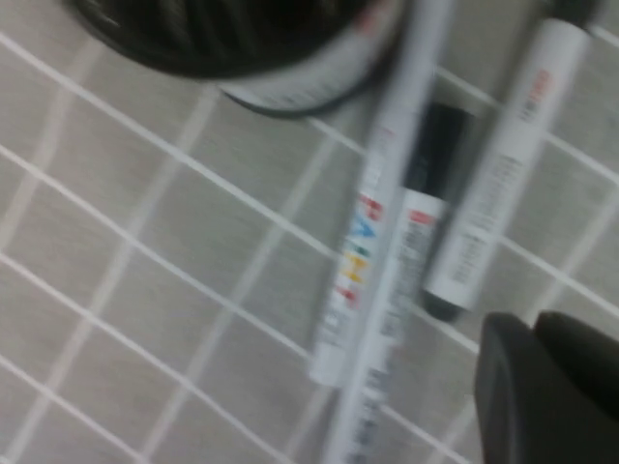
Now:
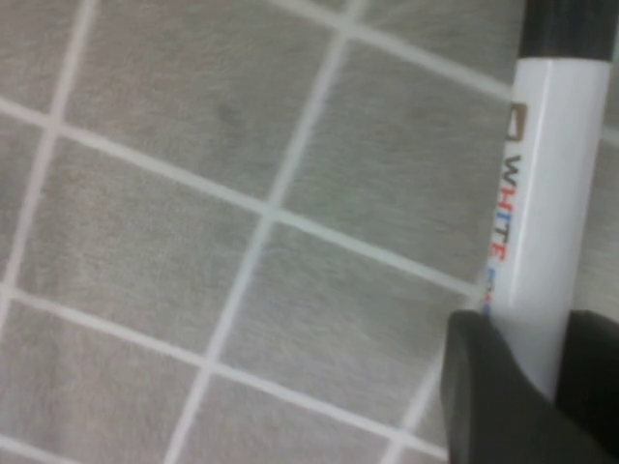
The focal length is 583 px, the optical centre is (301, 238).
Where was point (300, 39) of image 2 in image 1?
out of view
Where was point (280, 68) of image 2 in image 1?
out of view
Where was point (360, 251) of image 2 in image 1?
out of view
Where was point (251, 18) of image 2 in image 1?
out of view
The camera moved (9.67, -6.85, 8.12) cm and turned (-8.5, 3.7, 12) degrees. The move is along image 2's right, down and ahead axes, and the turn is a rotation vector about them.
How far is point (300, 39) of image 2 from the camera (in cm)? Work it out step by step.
In image 1: out of view, so can't triangulate
Depth ≈ 12.2 cm
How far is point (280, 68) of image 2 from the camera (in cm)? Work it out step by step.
In image 1: out of view, so can't triangulate
Depth ≈ 12.4 cm
